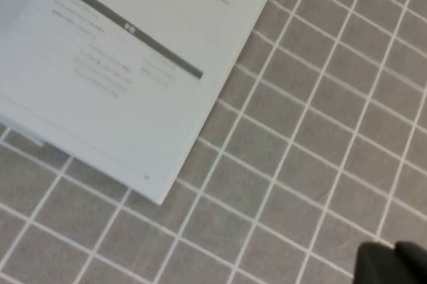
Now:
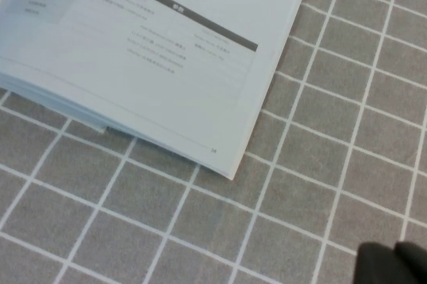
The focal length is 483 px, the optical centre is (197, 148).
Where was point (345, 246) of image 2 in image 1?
[252, 274]
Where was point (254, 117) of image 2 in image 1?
[189, 145]
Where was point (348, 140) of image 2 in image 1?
[271, 175]
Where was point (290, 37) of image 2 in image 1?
[236, 65]
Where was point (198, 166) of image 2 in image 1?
[129, 190]
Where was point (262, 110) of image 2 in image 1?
[199, 137]
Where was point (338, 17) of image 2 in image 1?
[284, 49]
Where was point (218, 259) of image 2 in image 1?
[137, 279]
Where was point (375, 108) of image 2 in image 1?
[301, 145]
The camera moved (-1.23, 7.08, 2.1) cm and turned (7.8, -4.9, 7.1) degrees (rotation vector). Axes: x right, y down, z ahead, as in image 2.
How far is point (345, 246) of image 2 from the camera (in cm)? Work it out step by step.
Same point in image 1: (252, 274)
Lens distortion: small
Without the rotation = (252, 274) rotated by (-7.8, 4.9, -7.1) degrees = (318, 339)
Parallax in y = 339 - 246 = 93 px
Pixels from centre = 339 - 148 = 191 px
Depth = (focal length × move down - pixels from centre × move ahead) / parallax = (483 × 7.08 - 191 × 2.1) / 93 = (3419.64 - 401.1) / 93 = 3018.54 / 93 = 32.5 cm
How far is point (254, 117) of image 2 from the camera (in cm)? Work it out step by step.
Same point in image 1: (189, 145)
Lens distortion: small
Without the rotation = (189, 145) rotated by (-7.8, 4.9, -7.1) degrees = (234, 209)
Parallax in y = 209 - 117 = 92 px
Pixels from centre = 209 - 148 = 61 px
Depth = (focal length × move down - pixels from centre × move ahead) / parallax = (483 × 7.08 - 61 × 2.1) / 92 = (3419.64 - 128.1) / 92 = 3291.54 / 92 = 35.8 cm
